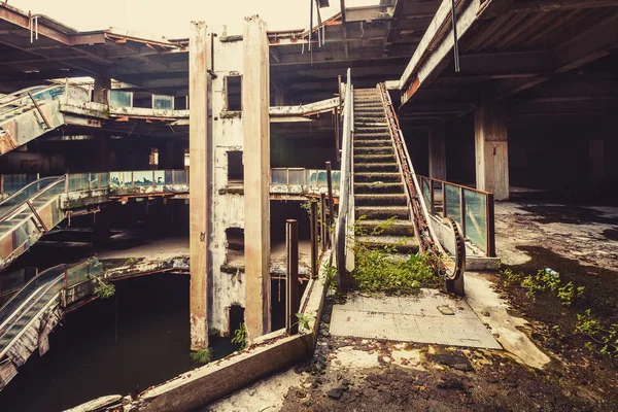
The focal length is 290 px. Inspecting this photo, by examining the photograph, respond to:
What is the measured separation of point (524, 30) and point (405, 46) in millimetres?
12117

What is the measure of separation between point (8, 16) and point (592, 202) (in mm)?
27166

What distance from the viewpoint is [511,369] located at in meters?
2.61

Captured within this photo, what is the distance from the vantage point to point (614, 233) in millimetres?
7059

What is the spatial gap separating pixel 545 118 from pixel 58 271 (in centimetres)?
2427

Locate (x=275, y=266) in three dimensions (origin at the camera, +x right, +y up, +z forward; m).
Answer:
(-1.77, -3.18, 15.10)

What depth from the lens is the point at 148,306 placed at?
52.7ft

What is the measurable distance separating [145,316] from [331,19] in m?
18.4

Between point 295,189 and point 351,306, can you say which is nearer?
point 351,306

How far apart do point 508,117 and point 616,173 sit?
8.02m

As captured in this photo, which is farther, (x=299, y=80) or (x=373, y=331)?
(x=299, y=80)

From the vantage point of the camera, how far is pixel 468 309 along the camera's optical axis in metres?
3.71

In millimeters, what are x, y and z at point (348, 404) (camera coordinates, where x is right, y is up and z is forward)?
(315, -1575, 2271)

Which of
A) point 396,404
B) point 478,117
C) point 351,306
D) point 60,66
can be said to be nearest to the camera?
point 396,404

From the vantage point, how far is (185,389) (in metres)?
2.18

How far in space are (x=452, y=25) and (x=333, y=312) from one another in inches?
233

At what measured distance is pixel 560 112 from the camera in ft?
44.0

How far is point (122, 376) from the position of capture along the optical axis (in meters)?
11.5

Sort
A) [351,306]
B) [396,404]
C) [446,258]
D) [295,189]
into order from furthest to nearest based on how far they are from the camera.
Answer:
[295,189]
[446,258]
[351,306]
[396,404]

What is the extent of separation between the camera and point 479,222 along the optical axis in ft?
18.0

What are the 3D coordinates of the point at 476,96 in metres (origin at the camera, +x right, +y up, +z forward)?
(6.58, 4.31, 11.24)

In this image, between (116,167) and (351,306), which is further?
(116,167)

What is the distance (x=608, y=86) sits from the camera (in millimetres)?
10344
